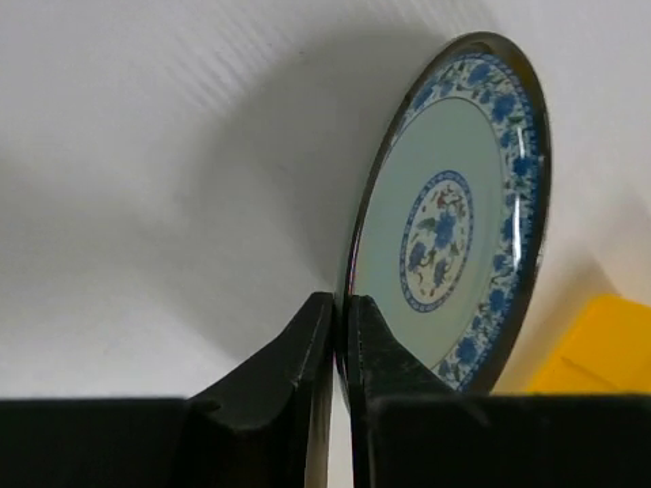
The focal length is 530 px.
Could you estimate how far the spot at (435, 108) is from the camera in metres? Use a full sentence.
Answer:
The spot at (435, 108) sits 0.183 m from the camera.
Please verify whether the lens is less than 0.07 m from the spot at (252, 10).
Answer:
Nope
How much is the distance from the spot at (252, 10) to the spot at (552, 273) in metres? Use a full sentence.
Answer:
The real-world distance between the spot at (252, 10) and the spot at (552, 273) is approximately 0.198 m.
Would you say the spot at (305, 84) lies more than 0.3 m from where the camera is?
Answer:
Nope
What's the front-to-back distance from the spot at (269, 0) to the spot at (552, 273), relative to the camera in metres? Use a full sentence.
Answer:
The additional distance from the camera to the spot at (552, 273), beyond the spot at (269, 0), is 0.099 m.
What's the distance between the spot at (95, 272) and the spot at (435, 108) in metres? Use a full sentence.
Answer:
The direct distance between the spot at (95, 272) and the spot at (435, 108) works out to 0.124 m.
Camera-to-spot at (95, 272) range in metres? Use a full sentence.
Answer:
Looking through the camera, the spot at (95, 272) is about 0.172 m away.
